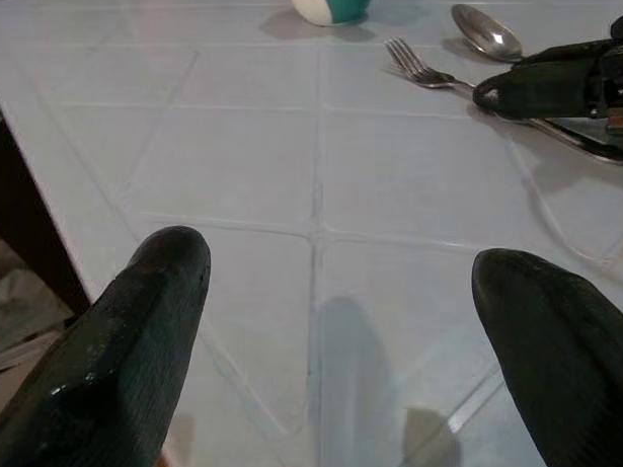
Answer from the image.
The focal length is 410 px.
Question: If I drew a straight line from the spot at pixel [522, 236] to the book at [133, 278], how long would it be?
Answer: This image doesn't seem to have a book in it.

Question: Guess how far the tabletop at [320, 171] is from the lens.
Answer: Roughly 23.2 centimetres

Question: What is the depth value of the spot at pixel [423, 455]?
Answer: Roughly 13.0 centimetres

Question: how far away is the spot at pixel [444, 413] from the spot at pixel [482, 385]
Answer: Roughly 1.8 centimetres

